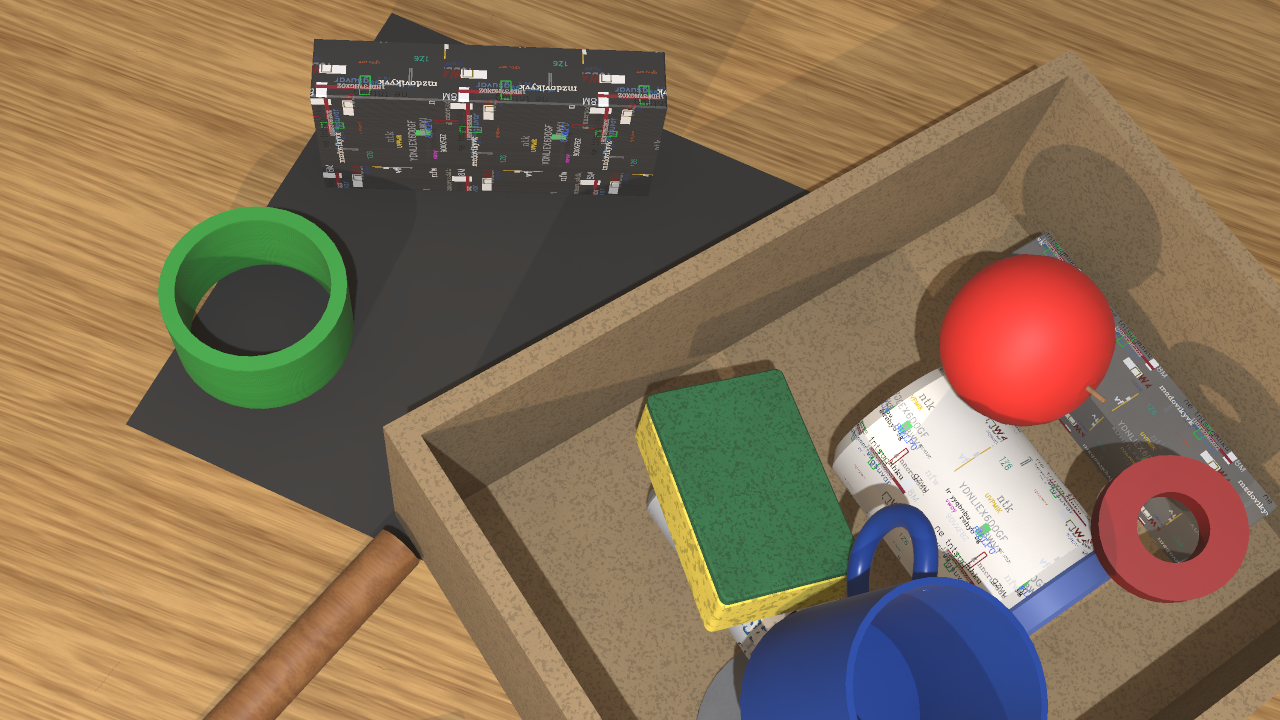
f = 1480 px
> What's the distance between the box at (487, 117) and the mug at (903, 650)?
roughly 33.5 cm
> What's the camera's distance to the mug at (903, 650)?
Close to 65.9 cm.
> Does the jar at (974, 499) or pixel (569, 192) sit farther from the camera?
Pixel (569, 192) is the farther one.
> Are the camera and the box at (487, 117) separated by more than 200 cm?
No.
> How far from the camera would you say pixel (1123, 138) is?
Its depth is about 73.8 cm.
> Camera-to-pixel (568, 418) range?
73.7 cm, roughly.
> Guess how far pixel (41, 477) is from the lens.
It's about 73.2 cm away.
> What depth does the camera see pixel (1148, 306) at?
It's about 78.6 cm away.
